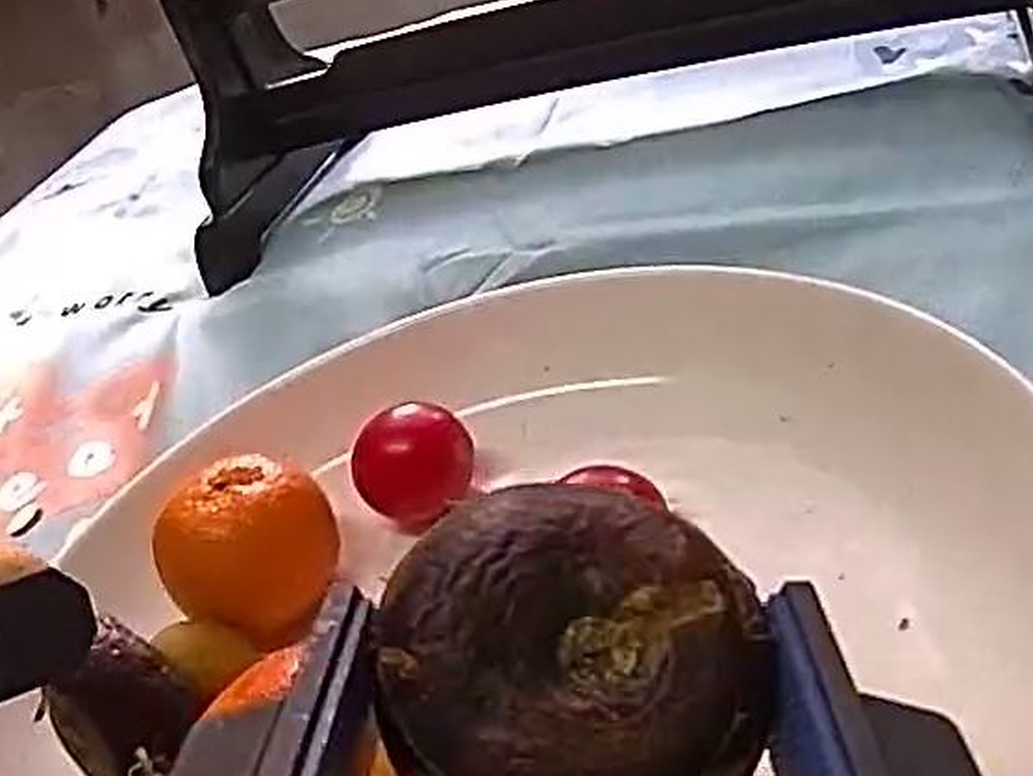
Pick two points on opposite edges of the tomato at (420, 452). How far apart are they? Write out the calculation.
Actual size ≈ 3.1 cm
Opposite edges: (368, 505), (456, 417)
Size in the image = √((456 − 368)² + (505 − 417)²) = 124 px
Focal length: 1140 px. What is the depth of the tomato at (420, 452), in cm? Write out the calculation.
Distance = focal length × actual size / size in the image = 1140 × 3.1 / 124 = 28.5 cm
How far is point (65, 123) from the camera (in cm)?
135.2
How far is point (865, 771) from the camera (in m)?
0.084
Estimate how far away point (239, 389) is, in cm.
37.2
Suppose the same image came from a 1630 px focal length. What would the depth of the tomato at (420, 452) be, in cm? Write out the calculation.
Distance = focal length × actual size / size in the image = 1630 × 3.1 / 124 = 40.8 cm
